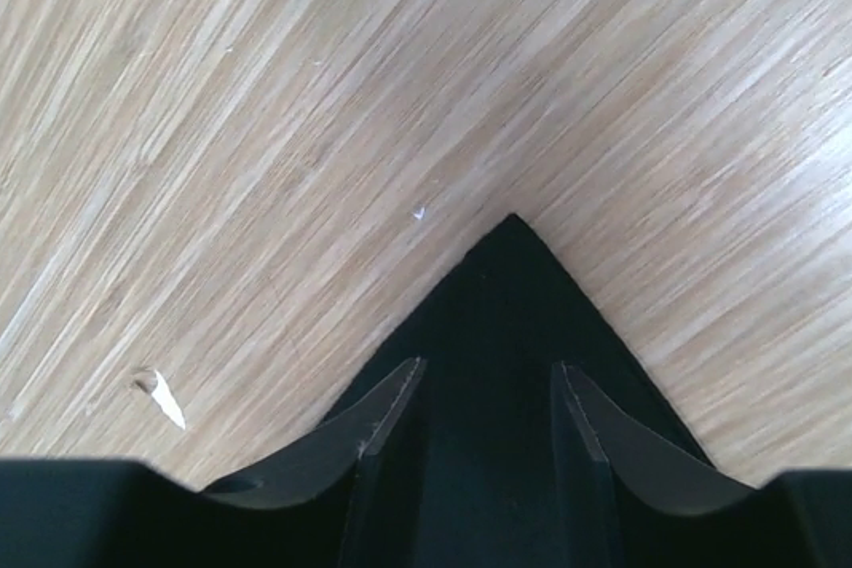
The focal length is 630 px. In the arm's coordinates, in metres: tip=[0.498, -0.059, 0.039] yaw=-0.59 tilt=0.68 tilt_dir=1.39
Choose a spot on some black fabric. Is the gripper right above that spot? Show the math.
Black fabric: pixel (508, 315)
Going straight down, the gripper lands at: (509, 350)
Gap right in the image ≈ -0.001 m
Gap up in the image ≈ 0.010 m
Image right, in the arm's axes = (cos(yaw), sin(yaw)) = (cos(-0.59), sin(-0.59)) = (0.831, -0.556)
Image up, in the arm's axes = (-sin(yaw), cos(yaw)) = (0.556, 0.831)
Move = gap right × image right + gap up × image up = -0.001 × (0.831, -0.556) + 0.010 × (0.556, 0.831) = (0.005, 0.009) m
Goal = tip + move = (0.498, -0.059) + (0.005, 0.009) = (0.503, -0.050) m
Distance to move = √(0.005² + 0.009²) = 0.010 m
Lined up (within 0.02 m)? 0.010 < 0.02, so yes
